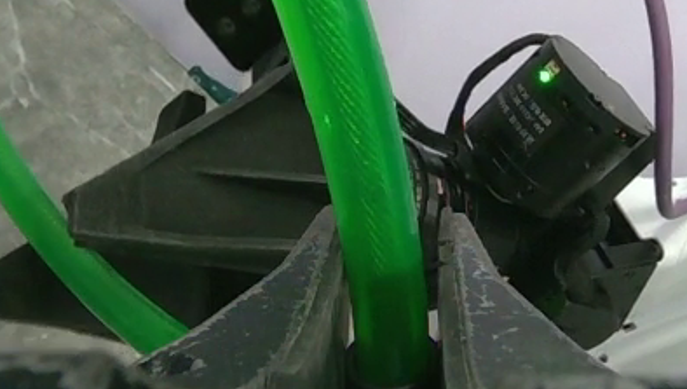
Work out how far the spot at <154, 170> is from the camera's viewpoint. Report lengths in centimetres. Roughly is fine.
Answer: about 20 centimetres
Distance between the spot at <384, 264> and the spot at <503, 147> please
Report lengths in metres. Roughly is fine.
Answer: about 0.16 metres
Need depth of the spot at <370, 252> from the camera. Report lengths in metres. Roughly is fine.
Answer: about 0.11 metres
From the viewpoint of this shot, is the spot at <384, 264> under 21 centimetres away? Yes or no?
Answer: yes
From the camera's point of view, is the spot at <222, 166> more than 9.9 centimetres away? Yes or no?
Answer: yes
